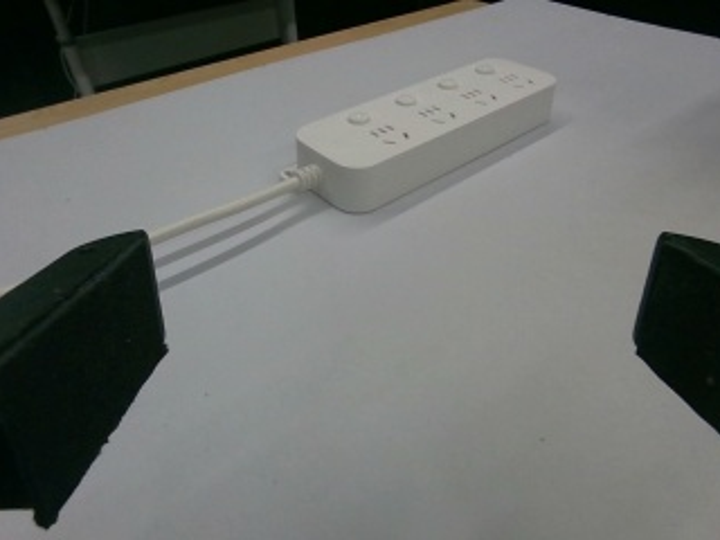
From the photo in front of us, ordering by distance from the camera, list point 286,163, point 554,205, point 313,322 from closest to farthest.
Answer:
point 313,322
point 554,205
point 286,163

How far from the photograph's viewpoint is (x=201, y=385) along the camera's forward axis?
20.2 cm

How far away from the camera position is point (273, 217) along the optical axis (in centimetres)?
29.2

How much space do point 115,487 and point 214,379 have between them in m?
0.052

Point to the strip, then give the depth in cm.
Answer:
[428,127], 30.5 cm

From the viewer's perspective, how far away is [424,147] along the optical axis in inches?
11.58

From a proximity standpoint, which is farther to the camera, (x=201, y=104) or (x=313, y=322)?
(x=201, y=104)

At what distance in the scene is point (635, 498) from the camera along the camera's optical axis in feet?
0.532

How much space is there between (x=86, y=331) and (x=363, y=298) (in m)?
0.174

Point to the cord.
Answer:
(214, 214)

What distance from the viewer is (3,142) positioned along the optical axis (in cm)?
37.5

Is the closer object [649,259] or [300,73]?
[649,259]

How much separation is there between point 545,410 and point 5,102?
198.9cm

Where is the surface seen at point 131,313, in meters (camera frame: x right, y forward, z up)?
(-0.038, 0.080, -0.007)

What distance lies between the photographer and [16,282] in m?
0.254

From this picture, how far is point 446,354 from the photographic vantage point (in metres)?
0.211

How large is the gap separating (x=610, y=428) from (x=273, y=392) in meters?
0.131

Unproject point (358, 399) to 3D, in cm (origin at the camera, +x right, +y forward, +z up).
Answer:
(0.0, 19.5, -5.2)

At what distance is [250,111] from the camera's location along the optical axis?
0.403 metres
